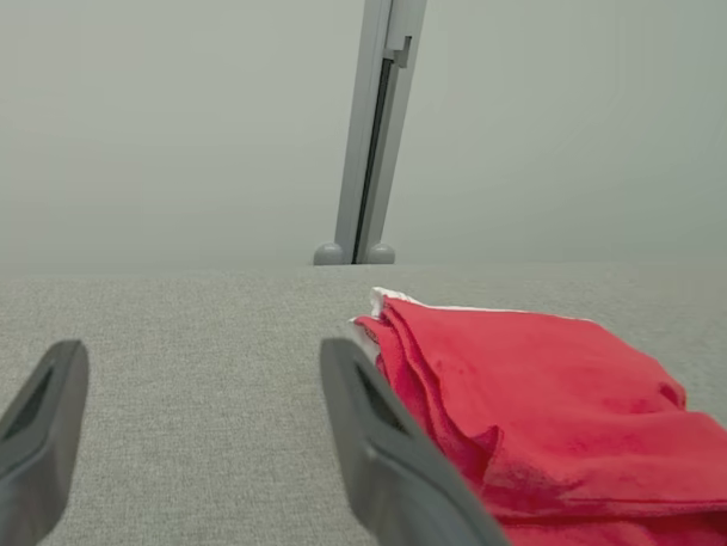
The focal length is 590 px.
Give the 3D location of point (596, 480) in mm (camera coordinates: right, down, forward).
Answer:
(77, 71, 217)

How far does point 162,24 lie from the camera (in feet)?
2.107

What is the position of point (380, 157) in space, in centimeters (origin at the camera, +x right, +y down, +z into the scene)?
(1.8, -15.0, 80.1)

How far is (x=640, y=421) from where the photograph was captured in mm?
258

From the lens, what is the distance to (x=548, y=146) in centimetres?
84.7

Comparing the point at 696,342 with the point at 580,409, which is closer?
the point at 580,409

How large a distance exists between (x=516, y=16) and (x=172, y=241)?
0.494 metres

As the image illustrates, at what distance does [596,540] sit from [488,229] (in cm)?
69.5

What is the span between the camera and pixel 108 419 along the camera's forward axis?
0.274 meters

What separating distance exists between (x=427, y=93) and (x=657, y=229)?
414mm

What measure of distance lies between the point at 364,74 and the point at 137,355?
51.7cm

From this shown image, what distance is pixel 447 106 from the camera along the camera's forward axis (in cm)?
78.4

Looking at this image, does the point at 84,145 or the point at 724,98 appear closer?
the point at 84,145

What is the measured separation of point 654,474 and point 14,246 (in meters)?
0.741

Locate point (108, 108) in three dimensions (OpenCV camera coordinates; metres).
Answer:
(-0.300, -0.199, 0.662)

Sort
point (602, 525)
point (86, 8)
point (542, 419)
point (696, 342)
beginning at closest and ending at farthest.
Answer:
point (602, 525), point (542, 419), point (696, 342), point (86, 8)

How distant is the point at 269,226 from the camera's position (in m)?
0.796

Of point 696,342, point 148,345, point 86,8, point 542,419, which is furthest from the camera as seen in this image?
point 86,8

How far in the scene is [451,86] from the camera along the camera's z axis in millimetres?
774

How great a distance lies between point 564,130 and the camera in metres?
0.841

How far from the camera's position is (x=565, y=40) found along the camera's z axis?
78.4 centimetres

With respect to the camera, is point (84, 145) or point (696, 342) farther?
point (84, 145)

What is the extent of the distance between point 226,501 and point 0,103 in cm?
60.4
